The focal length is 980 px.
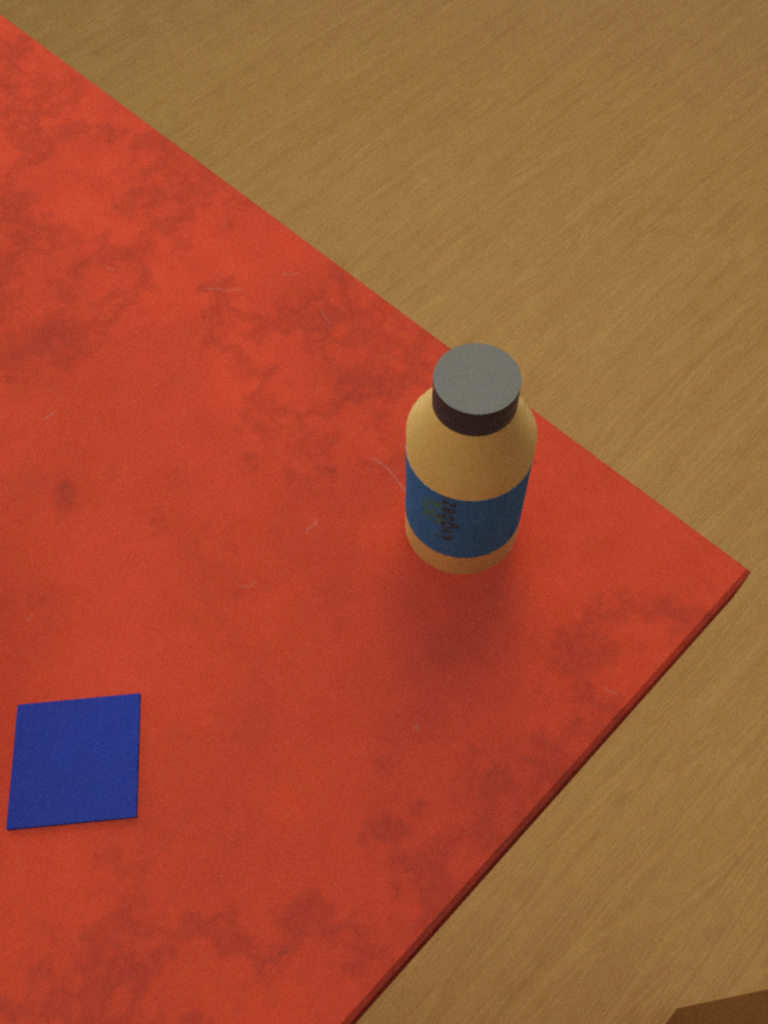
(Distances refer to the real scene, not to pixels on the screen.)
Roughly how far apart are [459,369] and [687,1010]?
0.890m

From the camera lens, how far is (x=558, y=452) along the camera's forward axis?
1.437 feet

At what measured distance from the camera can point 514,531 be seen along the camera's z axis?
1.312ft

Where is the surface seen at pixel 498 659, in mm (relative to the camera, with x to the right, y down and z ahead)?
(45, 59, 391)

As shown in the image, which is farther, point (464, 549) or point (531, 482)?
point (531, 482)

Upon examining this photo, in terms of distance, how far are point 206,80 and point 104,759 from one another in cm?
167.3

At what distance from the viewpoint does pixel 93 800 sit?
364mm

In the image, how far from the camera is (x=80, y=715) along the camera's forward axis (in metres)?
0.380

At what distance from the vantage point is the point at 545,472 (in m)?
0.433

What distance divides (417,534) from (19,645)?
16.7 centimetres

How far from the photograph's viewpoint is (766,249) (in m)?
1.557

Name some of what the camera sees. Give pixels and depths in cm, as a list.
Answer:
- tile (75, 762): 37.1 cm

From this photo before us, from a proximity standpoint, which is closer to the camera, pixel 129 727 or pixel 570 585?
pixel 129 727

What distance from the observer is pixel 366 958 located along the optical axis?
13.31 inches

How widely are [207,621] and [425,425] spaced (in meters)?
0.127

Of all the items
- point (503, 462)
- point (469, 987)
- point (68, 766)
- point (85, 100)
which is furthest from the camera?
point (469, 987)

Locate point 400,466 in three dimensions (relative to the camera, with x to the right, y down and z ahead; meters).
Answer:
(0.007, -0.020, 0.436)

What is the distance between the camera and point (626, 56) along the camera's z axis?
70.67 inches
